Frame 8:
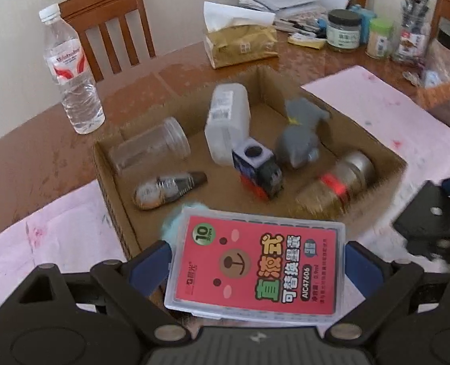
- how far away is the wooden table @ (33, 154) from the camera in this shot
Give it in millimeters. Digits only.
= 458
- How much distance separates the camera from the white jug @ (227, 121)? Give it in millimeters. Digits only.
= 308
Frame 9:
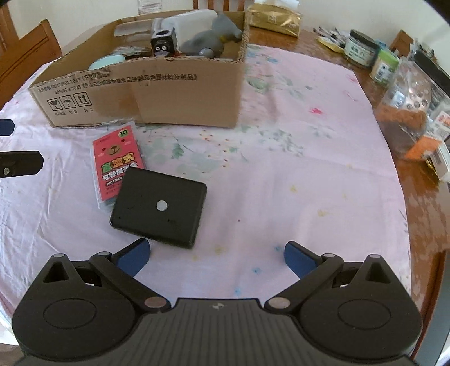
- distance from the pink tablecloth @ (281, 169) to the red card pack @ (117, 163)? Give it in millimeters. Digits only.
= 149
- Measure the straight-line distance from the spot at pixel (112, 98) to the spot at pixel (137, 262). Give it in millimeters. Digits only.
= 156
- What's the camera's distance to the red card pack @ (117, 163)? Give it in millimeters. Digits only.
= 173
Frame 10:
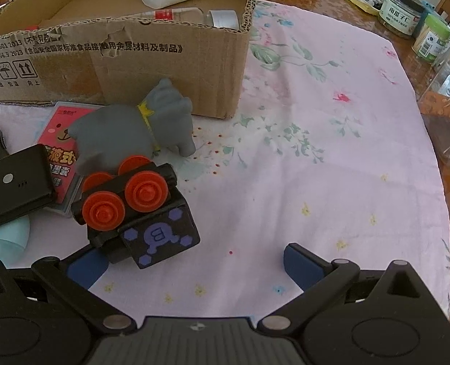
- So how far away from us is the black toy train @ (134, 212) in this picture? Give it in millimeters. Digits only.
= 109
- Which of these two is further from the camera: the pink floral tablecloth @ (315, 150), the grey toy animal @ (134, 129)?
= pink floral tablecloth
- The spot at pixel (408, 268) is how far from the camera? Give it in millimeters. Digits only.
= 76
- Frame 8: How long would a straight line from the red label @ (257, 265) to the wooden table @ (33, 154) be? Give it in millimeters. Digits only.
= 492
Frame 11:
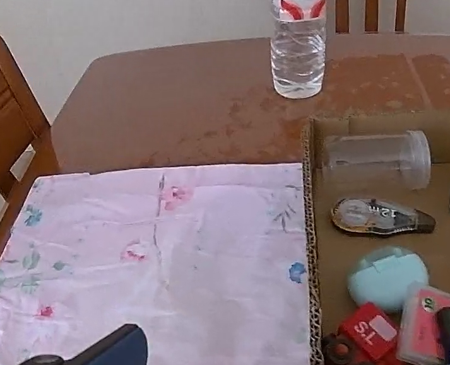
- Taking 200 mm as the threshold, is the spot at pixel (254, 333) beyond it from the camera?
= yes
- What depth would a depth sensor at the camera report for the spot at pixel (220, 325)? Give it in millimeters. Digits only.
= 343
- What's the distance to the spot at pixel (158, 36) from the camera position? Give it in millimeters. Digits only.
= 1365
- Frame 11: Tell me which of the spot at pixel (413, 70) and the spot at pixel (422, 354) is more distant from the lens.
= spot at pixel (413, 70)
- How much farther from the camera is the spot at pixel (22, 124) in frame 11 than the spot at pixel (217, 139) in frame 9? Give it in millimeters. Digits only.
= 392
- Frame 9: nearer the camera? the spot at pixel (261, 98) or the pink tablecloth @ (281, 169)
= pink tablecloth @ (281, 169)
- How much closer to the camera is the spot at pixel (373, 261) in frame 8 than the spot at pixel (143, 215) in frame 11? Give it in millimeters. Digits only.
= 336
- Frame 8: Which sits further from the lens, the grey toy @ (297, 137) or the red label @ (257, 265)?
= grey toy
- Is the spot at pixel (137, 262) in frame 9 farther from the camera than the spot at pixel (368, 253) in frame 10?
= no
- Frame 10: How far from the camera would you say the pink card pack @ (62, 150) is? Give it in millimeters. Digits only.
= 158
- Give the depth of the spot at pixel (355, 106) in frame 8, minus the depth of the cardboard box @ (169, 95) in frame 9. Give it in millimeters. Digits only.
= 246
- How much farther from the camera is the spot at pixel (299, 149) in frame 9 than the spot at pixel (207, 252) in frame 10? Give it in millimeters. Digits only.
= 46
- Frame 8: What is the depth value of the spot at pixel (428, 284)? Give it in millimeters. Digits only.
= 74
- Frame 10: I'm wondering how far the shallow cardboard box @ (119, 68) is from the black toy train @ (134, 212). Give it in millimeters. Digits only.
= 100
